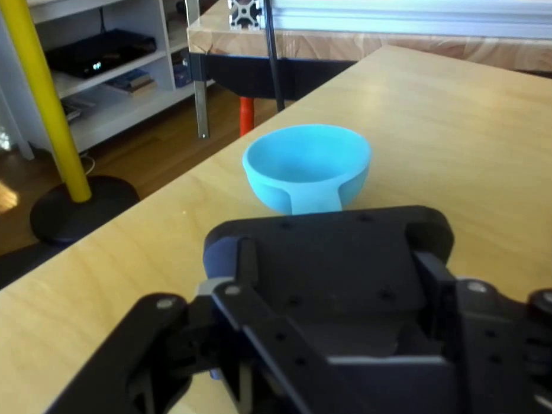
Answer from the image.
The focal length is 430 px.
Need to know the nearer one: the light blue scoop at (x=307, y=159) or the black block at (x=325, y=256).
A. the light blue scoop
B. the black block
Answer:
B
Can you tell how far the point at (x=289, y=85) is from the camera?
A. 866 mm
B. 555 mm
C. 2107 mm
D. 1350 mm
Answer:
B
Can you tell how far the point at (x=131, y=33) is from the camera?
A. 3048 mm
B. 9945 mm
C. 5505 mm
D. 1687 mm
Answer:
D
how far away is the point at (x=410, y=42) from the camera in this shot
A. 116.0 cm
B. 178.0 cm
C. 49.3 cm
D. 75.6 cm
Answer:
C
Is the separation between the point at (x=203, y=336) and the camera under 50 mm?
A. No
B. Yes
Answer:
A
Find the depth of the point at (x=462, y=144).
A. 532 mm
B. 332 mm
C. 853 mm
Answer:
B
